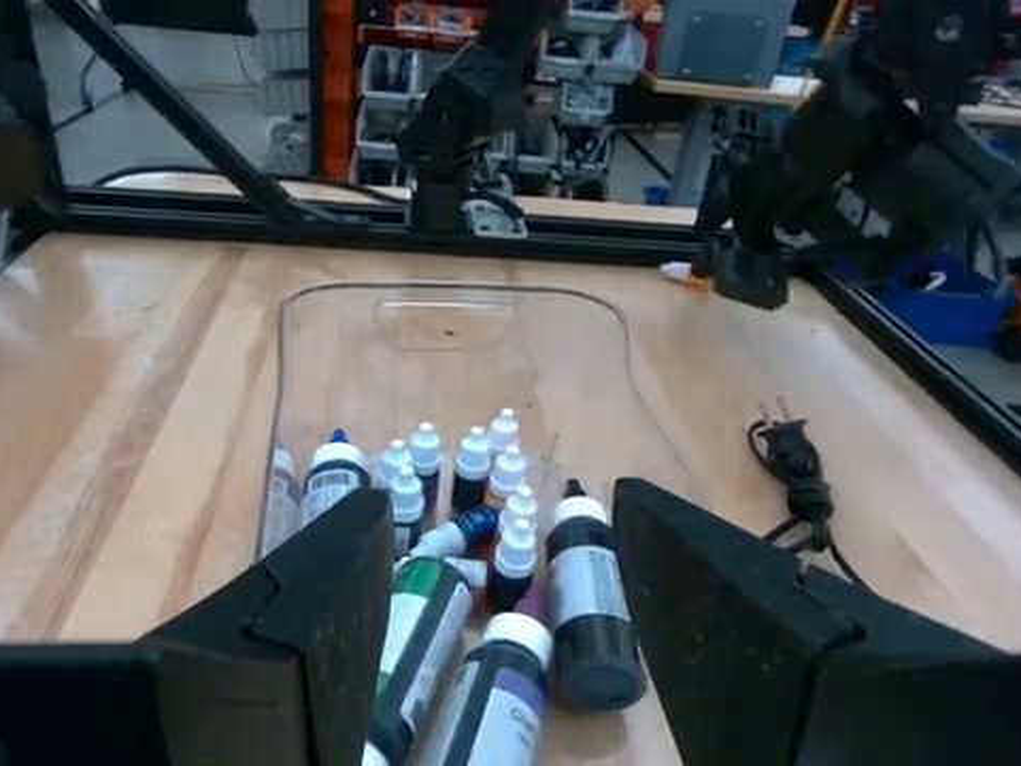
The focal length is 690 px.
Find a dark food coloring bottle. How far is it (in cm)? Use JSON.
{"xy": [598, 671], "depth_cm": 24.8}
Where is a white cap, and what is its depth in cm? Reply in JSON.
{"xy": [513, 626], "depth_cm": 26.1}
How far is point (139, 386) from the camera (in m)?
0.427
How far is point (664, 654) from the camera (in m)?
0.088
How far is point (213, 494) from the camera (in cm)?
35.5
